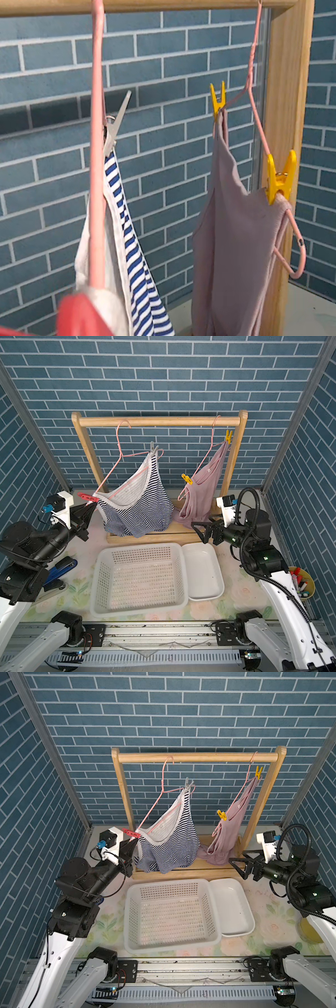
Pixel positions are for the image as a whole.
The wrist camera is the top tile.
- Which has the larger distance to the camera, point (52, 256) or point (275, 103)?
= point (52, 256)
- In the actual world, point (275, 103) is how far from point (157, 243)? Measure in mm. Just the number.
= 398
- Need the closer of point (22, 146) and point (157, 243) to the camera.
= point (22, 146)
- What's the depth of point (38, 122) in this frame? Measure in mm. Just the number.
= 581
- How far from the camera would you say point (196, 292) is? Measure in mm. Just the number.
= 642
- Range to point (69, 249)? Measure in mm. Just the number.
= 663
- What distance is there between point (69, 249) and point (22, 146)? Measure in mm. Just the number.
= 202
